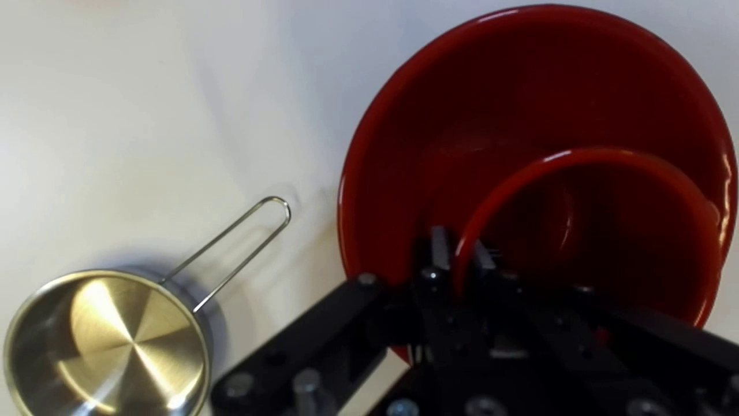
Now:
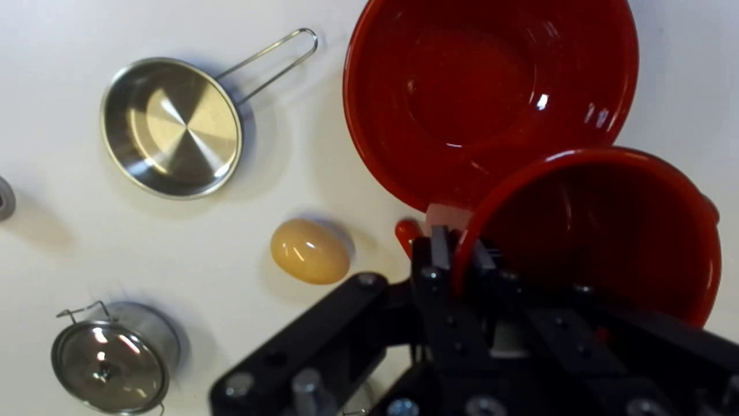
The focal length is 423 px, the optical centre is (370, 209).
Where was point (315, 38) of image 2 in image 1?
[286, 204]
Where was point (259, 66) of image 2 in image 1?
[220, 248]
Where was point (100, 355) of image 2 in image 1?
out of view
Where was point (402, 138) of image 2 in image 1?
hidden
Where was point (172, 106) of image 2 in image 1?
[112, 322]
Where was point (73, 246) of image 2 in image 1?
out of view
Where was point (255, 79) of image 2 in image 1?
[216, 264]
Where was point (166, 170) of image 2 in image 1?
[113, 407]
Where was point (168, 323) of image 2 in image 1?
out of view
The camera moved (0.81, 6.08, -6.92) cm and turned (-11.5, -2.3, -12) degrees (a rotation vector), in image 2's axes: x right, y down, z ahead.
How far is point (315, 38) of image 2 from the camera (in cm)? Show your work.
Match in image 1: (286, 204)
Lens distortion: small
Corrected for the turn = (286, 204) rotated by (11.5, 2.3, 12) degrees = (313, 103)
Parallax in y = 103 − 38 = 65 px
Pixels from centre = 103 − 209 = -106 px
Depth = (focal length × move down − pixels from centre × move ahead) / parallax = (423 × 6.08 − (-106) × (-6.92)) / 65 = (2571.84 − 733.52) / 65 = 1838.32 / 65 = 28.3 cm
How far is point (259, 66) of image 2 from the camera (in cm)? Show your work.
Match in image 1: (220, 248)
Lens distortion: small
Corrected for the turn = (220, 248) rotated by (11.5, 2.3, 12) degrees = (242, 133)
Parallax in y = 133 − 66 = 67 px
Pixels from centre = 133 − 209 = -76 px
Depth = (focal length × move down − pixels from centre × move ahead) / parallax = (423 × 6.08 − (-76) × (-6.92)) / 67 = (2571.84 − 525.92) / 67 = 2045.92 / 67 = 30.5 cm
